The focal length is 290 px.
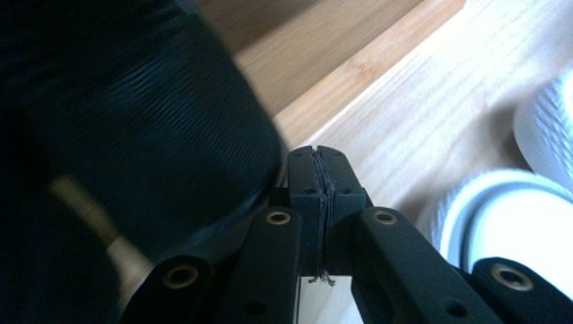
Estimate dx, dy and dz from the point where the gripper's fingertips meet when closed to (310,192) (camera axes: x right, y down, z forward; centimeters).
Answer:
(-0.3, 0.1, -3.1)

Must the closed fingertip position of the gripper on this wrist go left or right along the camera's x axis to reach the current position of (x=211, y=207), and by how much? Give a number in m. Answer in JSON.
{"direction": "left", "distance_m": 0.050}

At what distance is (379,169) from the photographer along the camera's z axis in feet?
0.537

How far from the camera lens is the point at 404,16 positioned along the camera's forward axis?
209 millimetres

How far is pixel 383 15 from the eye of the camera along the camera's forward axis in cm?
21.5

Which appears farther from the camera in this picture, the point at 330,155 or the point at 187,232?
the point at 187,232

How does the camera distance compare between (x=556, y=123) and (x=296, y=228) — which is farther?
(x=556, y=123)

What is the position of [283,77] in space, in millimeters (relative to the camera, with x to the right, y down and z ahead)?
(-2, -56, 193)

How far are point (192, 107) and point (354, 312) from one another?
0.144 meters

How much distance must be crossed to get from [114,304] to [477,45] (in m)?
0.270

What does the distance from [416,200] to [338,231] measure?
9.1cm

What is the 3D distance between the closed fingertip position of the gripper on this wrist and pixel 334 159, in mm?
16

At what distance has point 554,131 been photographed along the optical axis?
13.1cm

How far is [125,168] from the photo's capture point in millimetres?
167

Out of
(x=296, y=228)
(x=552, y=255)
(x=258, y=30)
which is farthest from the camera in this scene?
(x=258, y=30)

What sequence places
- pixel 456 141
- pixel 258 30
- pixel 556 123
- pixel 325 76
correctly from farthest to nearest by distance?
pixel 258 30
pixel 325 76
pixel 456 141
pixel 556 123

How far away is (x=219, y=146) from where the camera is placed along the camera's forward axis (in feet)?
0.560

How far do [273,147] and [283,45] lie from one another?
0.083 m

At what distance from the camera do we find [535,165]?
5.52 inches

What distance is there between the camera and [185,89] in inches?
7.29

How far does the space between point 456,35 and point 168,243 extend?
9.18 inches

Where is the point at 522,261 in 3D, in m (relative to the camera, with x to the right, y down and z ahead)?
(0.079, 0.033, 0.097)

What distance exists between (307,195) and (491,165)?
136 millimetres

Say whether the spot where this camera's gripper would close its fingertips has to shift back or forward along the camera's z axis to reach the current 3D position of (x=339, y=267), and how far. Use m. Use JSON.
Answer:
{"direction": "back", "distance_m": 0.030}

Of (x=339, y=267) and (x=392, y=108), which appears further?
(x=392, y=108)

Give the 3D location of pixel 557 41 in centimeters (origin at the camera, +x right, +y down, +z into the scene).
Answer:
(18.8, -8.4, 20.3)

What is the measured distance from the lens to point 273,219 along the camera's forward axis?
7.6cm
